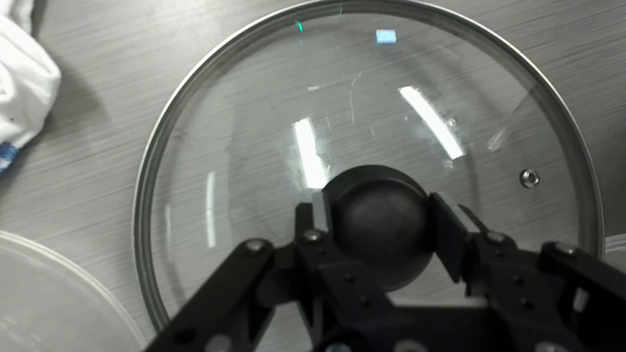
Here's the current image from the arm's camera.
1. What's the depth of the point at (x=201, y=141) in this frame?
[1] 9 inches
[2] 5 inches
1
2. I'm checking: the black knob at (x=380, y=230) further than 3 inches from the camera?
[1] Yes
[2] No
1
3. Pick the farther one: the point at (x=38, y=74) or the point at (x=567, y=248).
[1] the point at (x=38, y=74)
[2] the point at (x=567, y=248)
1
4. Distance of the point at (x=501, y=203) relative to the black knob at (x=380, y=230)?
[1] 6 inches
[2] 9 inches
1
